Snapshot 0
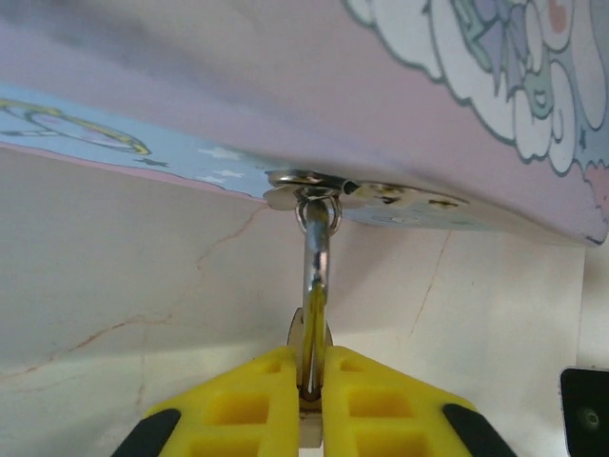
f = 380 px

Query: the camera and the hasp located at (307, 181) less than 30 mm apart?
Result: no
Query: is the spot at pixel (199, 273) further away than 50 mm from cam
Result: yes
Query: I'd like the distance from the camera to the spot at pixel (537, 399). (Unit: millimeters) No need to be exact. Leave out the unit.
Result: 312
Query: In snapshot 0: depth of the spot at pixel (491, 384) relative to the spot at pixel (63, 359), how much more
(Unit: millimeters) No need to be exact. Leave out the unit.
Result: 162
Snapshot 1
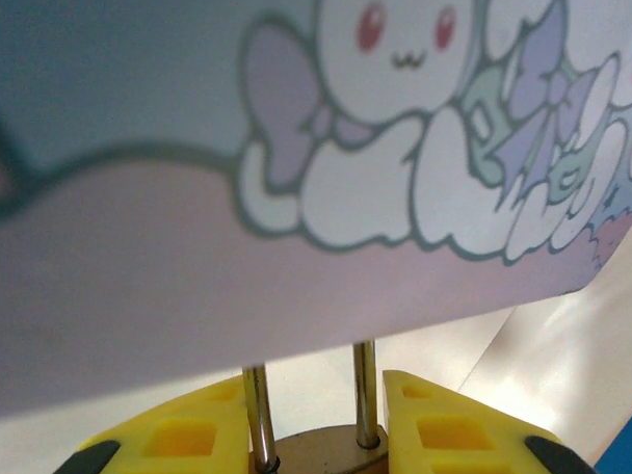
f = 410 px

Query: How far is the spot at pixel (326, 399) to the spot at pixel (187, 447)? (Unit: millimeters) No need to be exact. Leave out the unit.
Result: 159
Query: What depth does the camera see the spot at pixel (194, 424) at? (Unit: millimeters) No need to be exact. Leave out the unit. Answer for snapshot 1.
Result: 71
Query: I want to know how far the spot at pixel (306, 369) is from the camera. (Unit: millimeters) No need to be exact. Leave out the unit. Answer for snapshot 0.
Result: 78
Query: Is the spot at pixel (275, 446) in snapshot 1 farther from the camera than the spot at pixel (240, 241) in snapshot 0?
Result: no
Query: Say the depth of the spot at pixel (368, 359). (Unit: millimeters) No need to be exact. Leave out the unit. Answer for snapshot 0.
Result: 82
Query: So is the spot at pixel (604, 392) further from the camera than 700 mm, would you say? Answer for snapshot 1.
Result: no
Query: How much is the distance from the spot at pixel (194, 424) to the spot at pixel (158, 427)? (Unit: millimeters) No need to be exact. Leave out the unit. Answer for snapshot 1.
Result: 6
